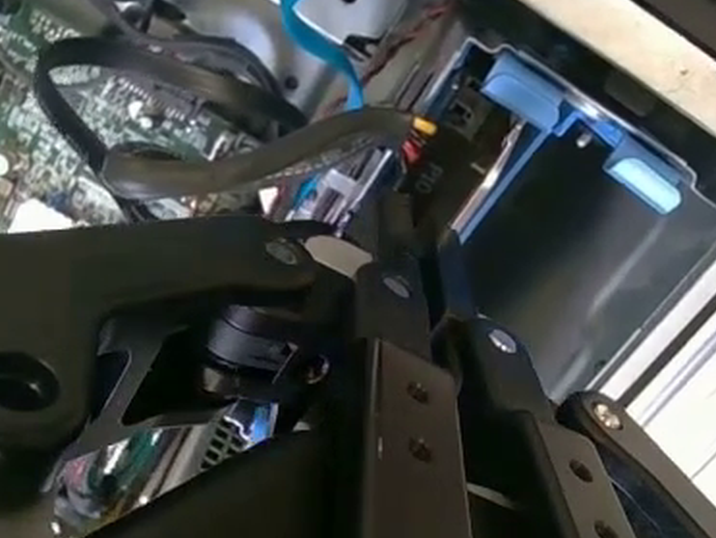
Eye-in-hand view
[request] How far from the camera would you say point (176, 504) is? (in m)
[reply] 0.074 m
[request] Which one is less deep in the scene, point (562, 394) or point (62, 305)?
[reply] Point (62, 305)
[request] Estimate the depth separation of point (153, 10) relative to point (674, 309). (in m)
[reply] 0.126 m
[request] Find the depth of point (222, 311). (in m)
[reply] 0.104 m
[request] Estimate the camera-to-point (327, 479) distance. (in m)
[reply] 0.085 m
